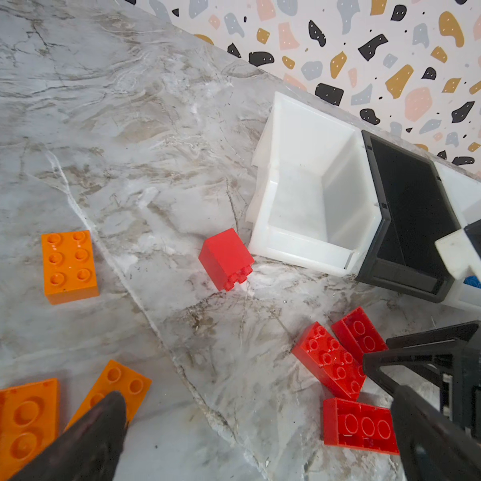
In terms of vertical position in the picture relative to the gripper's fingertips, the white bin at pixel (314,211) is further up.
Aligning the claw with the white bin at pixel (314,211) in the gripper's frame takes 8.0 cm to the right and 2.6 cm down.
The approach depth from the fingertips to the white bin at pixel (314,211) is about 28.0 cm.
